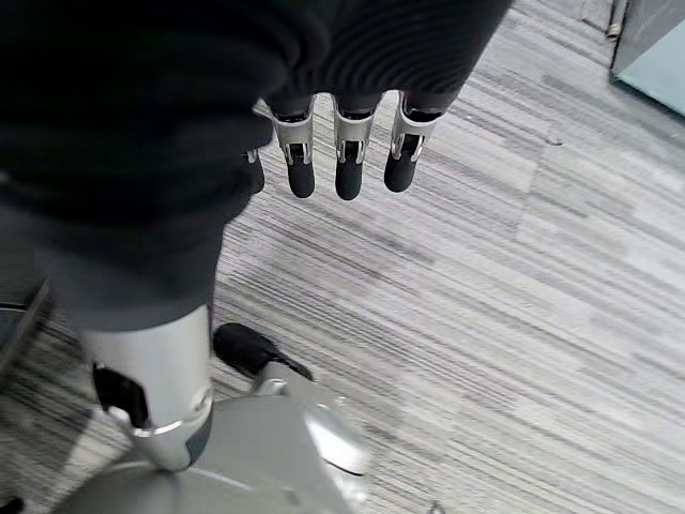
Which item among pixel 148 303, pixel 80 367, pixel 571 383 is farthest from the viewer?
pixel 571 383

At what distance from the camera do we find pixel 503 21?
736mm

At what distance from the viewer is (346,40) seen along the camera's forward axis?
0.067 m

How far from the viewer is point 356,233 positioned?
598mm

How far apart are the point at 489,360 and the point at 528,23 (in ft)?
2.436

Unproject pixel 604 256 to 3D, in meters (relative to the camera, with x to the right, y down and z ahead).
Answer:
(0.526, -0.030, 0.632)

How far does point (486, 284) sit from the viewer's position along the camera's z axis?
0.599 meters

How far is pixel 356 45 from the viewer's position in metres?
0.069

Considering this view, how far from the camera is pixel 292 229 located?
58.8cm

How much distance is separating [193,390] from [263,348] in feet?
1.458

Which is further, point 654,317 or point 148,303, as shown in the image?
point 654,317

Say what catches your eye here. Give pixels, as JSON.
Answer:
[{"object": "striped floor", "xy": [557, 278]}]

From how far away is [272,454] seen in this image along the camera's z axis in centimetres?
19.4

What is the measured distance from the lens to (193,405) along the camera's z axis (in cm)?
8.4

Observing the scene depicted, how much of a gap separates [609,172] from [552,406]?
478 mm

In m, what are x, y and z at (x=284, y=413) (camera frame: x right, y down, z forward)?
(-0.030, 0.105, 0.248)

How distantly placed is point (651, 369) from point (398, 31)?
80.3 cm

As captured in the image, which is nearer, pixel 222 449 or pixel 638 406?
pixel 222 449
